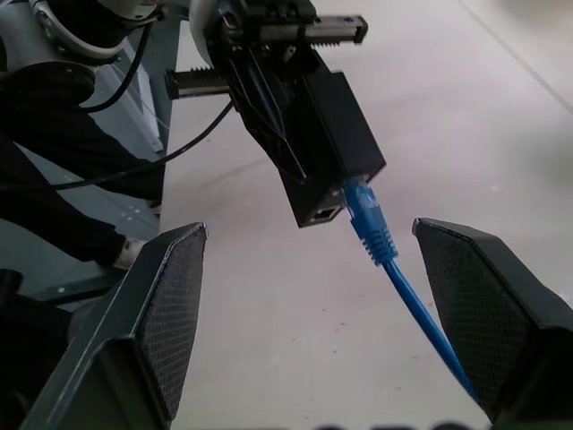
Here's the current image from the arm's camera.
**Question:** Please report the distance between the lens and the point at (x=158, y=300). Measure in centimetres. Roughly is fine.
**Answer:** 7 cm

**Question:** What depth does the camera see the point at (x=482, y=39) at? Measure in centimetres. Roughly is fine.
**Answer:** 39 cm

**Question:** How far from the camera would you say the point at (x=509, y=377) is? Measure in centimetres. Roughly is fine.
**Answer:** 6 cm

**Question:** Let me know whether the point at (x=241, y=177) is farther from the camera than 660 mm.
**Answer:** no

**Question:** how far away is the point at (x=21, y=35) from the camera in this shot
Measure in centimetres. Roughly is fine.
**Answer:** 23 cm

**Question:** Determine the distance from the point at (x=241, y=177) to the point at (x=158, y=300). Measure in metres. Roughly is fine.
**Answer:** 0.26 m

